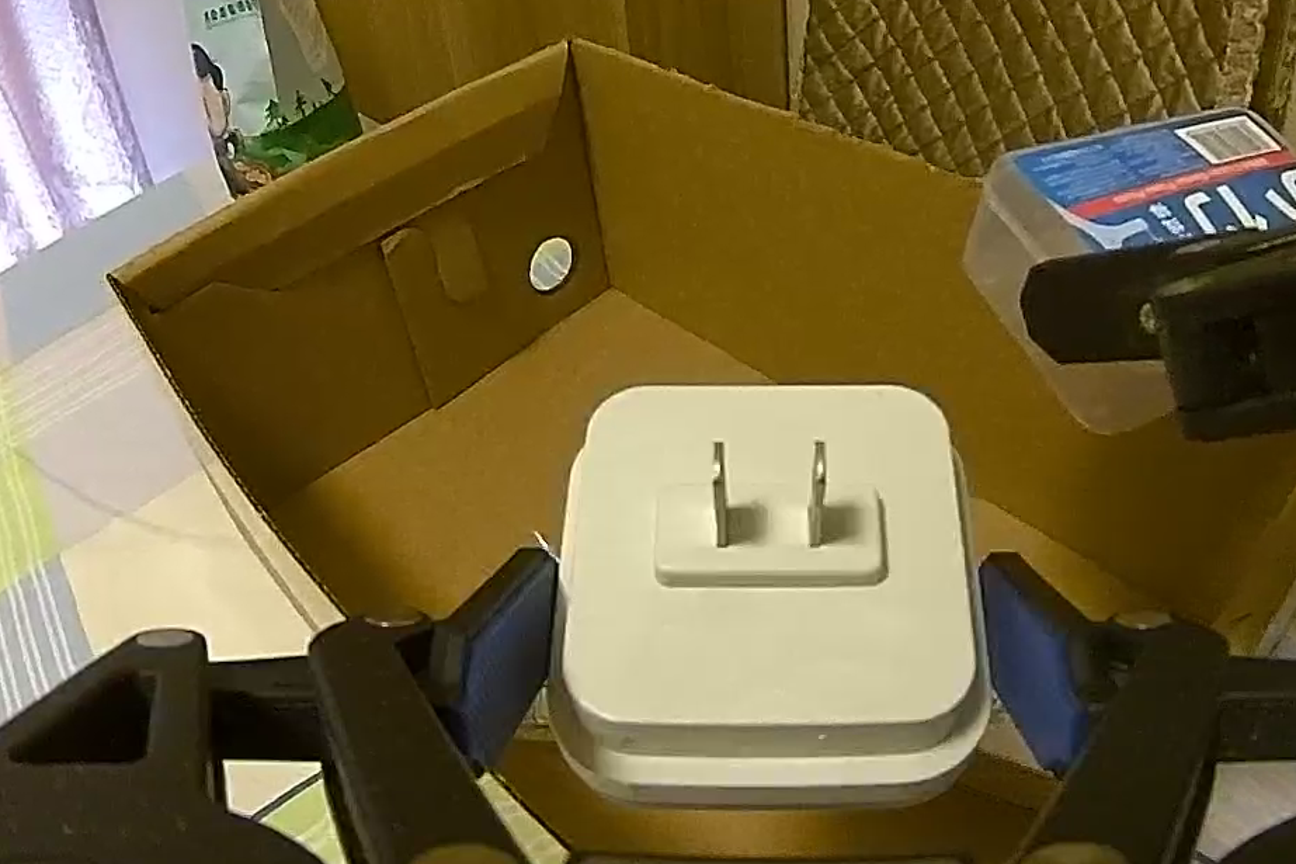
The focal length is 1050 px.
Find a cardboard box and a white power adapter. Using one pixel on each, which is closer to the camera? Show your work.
Cardboard box: at (378, 380), depth ≈ 40.4 cm
White power adapter: at (768, 621), depth ≈ 12.8 cm
Depths: 12.8 < 40.4
Closer to the camera: white power adapter
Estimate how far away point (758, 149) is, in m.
0.368
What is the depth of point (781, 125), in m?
0.353
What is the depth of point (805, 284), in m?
0.391
